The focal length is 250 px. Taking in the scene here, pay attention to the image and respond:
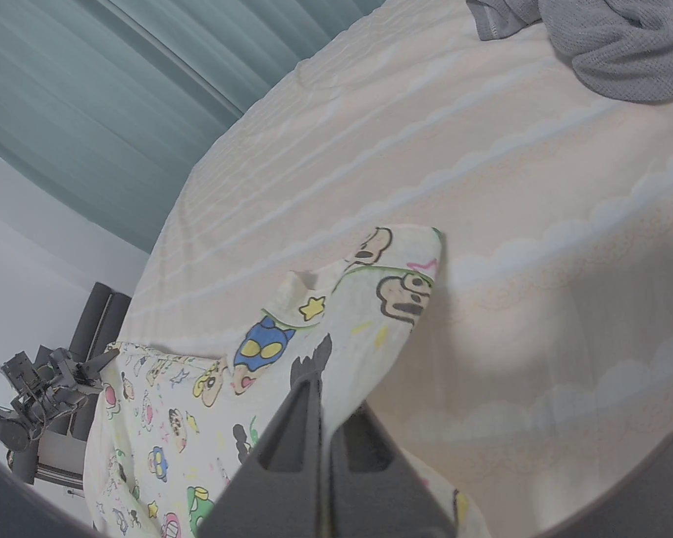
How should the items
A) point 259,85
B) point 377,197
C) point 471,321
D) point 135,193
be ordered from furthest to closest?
point 135,193 → point 259,85 → point 377,197 → point 471,321

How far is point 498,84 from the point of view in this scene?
0.166 metres

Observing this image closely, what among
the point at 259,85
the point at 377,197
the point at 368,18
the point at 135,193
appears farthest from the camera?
the point at 135,193

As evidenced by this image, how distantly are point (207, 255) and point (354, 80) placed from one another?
38.0 centimetres

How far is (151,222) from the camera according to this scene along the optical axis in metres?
1.692

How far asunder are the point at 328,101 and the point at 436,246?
14.02 inches

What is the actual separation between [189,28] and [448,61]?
124.7cm

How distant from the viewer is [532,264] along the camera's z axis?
11.2 centimetres

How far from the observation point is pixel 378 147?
0.233 meters

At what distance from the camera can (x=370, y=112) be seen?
273 millimetres

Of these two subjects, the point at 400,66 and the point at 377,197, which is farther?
the point at 400,66

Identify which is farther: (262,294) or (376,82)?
(376,82)

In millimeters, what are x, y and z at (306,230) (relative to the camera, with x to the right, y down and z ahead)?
(-30, -37, 247)

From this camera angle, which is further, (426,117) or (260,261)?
(260,261)

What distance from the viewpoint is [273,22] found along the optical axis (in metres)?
0.767

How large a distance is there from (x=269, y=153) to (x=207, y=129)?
1074 mm

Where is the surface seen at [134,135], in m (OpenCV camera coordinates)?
(-1.198, -0.774, 1.108)

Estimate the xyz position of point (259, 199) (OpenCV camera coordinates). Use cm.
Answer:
(-11.5, -10.3, 35.9)

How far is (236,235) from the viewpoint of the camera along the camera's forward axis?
1.156ft

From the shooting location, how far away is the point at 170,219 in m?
0.831

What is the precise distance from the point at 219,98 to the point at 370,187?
128.4 cm

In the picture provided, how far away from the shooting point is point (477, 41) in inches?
7.87

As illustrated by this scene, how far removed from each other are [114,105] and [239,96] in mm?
776
